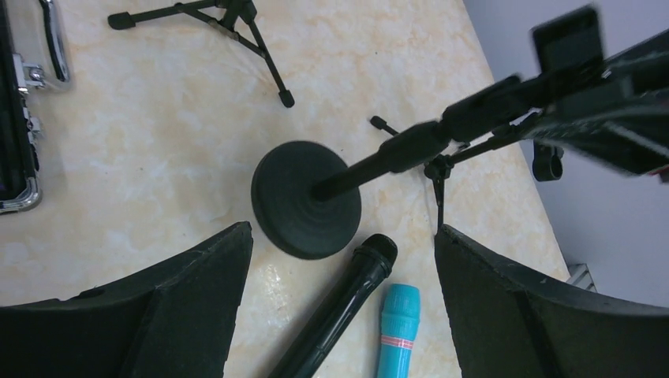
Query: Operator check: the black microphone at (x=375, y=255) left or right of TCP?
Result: right
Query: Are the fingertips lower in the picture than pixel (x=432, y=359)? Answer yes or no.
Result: No
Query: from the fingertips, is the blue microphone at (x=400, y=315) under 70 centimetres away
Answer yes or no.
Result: Yes
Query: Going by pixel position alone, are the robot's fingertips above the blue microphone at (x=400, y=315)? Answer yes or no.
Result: Yes
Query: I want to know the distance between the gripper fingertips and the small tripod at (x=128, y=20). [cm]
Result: 33.1
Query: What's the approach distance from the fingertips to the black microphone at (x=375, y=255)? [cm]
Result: 11.0
